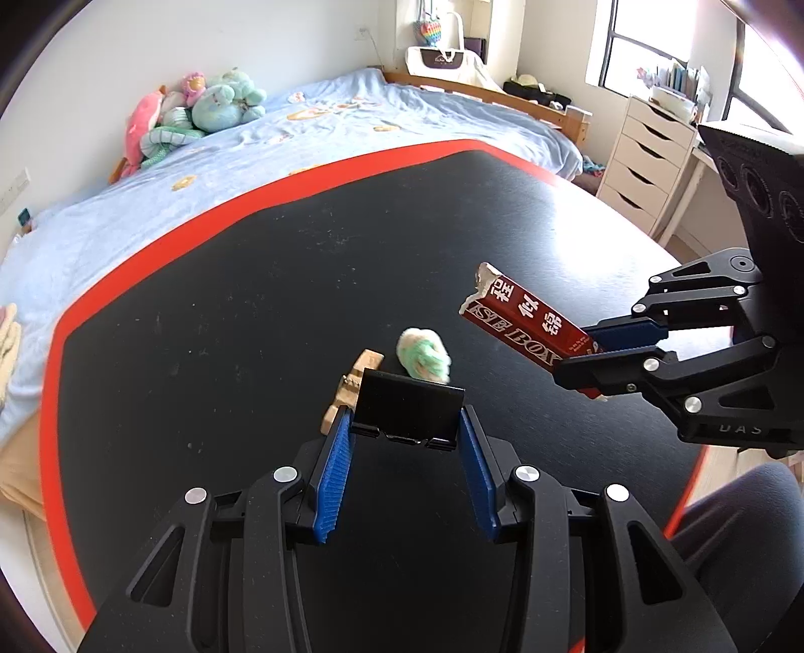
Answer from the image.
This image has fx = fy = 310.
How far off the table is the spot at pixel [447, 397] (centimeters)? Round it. 6 centimetres
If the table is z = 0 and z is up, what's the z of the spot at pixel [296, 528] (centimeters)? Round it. 9 centimetres
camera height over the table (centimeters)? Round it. 16 centimetres
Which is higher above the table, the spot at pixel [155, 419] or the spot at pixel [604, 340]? the spot at pixel [604, 340]
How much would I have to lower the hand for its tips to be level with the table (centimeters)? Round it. 4 centimetres
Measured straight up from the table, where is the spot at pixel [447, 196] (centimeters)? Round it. 0 centimetres
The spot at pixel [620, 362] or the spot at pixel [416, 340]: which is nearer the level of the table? the spot at pixel [416, 340]
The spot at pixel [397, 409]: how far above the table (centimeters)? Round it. 6 centimetres
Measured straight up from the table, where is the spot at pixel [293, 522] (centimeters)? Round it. 9 centimetres
